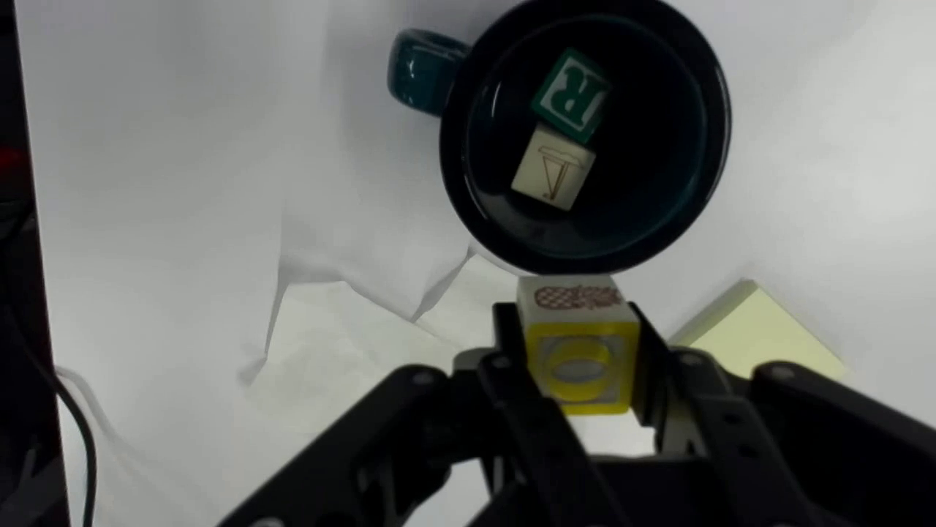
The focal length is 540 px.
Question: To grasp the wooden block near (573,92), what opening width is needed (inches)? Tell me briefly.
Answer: The physical width of the wooden block near (573,92) comes out to 1.1 inches.

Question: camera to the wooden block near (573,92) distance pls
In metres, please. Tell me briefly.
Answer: The distance from the camera to the wooden block near (573,92) is 0.231 metres.

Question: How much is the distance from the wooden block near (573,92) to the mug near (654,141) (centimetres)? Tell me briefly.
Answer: As the crow flies, the wooden block near (573,92) to the mug near (654,141) is 4.2 centimetres.

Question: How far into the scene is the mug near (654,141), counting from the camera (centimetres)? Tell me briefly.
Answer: From the lens, the mug near (654,141) is about 23.4 centimetres away.

